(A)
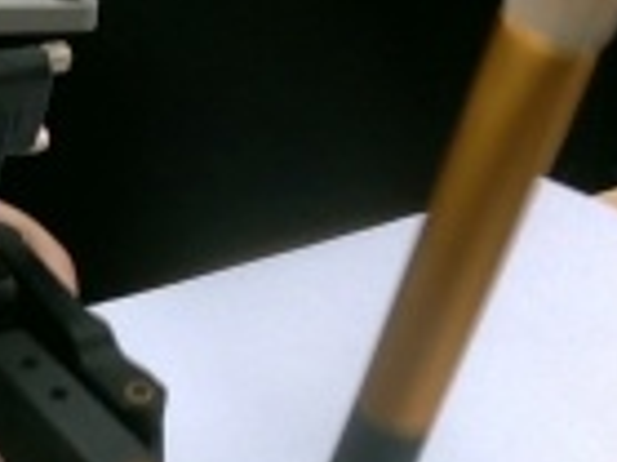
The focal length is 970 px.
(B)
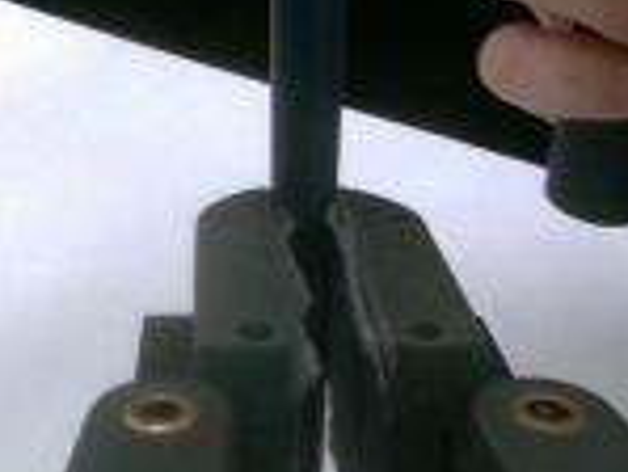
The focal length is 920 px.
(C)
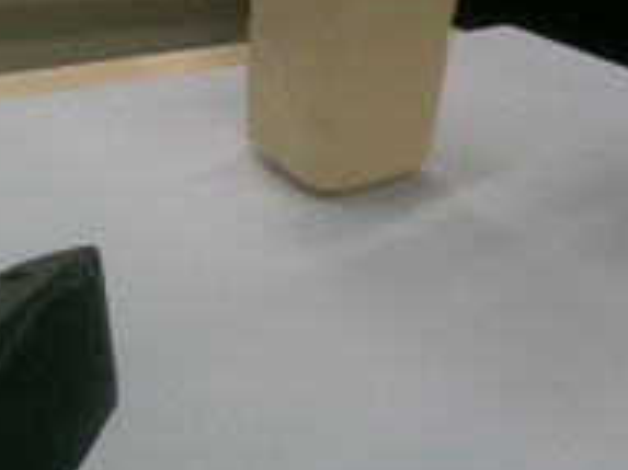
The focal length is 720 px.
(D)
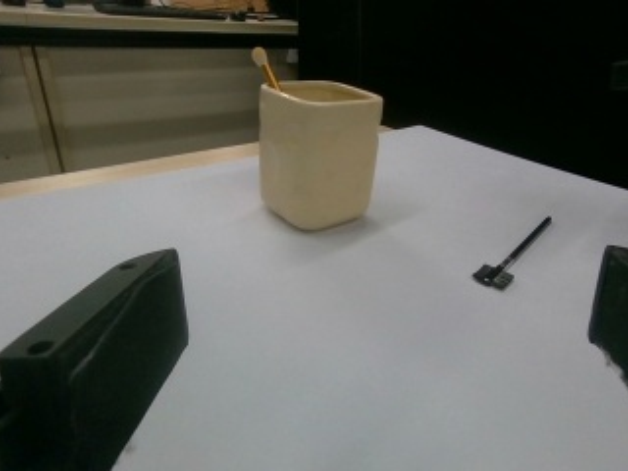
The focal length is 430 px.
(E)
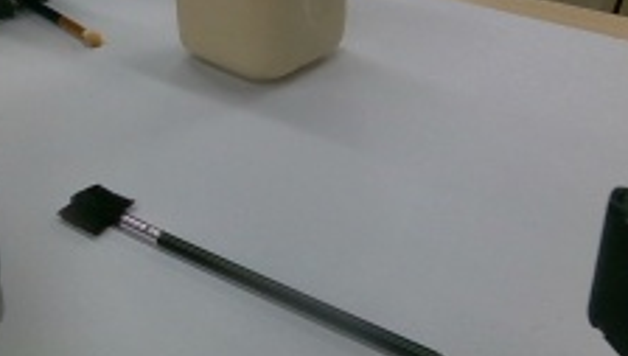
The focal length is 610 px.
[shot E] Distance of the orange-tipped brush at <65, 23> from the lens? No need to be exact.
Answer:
The photo places the orange-tipped brush at <65, 23> at a depth of 40 centimeters.
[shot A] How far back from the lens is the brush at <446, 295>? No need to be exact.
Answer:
The brush at <446, 295> lies at roughly 8 centimeters from the camera.
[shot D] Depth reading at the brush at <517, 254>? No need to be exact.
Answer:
The camera sees the brush at <517, 254> at a depth of 35 centimeters.
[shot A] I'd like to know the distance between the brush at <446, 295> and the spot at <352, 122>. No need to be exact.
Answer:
The brush at <446, 295> and the spot at <352, 122> are 84 centimeters apart.
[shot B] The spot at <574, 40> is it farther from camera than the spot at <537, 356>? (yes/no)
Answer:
no
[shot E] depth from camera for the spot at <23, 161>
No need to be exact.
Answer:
From where the picture was taken, the spot at <23, 161> is about 28 centimeters away.
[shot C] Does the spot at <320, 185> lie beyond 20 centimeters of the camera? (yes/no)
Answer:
yes
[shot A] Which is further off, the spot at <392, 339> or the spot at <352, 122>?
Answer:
Between the spot at <352, 122> and the spot at <392, 339>, the one that lies farther from the camera is the spot at <352, 122>.
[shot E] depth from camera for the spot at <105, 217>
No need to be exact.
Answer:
Relative to the camera, the spot at <105, 217> sits at a depth of 25 centimeters.
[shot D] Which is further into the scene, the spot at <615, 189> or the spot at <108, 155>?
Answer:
Between the spot at <615, 189> and the spot at <108, 155>, the one lying at greater depth is the spot at <108, 155>.
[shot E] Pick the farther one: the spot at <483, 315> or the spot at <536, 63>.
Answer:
Between the spot at <483, 315> and the spot at <536, 63>, the object deeper in the scene is the spot at <536, 63>.
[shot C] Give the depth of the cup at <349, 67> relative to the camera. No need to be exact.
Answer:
Along the camera's viewing axis, the cup at <349, 67> is 32 centimeters out.
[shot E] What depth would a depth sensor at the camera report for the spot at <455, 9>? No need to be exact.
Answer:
From where the picture was taken, the spot at <455, 9> is about 45 centimeters away.
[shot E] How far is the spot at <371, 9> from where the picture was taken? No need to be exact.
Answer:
The range from the camera to the spot at <371, 9> is 45 centimeters.
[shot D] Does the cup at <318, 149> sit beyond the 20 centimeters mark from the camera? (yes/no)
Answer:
yes
